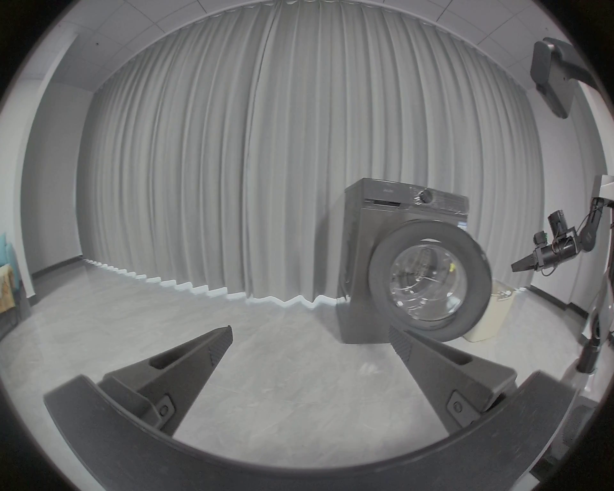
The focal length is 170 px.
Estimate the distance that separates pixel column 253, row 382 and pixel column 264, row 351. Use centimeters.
19 centimetres.

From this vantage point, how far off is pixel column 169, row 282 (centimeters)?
128 centimetres.

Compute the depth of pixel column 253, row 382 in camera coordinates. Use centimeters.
57 centimetres.

